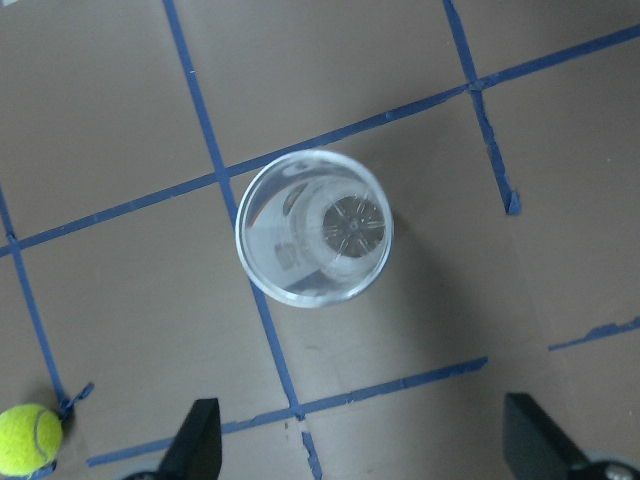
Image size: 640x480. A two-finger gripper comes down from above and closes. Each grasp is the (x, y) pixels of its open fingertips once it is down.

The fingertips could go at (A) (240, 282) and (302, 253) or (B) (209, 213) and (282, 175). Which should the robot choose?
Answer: A

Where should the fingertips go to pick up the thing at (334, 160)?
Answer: [[373, 248], [397, 261]]

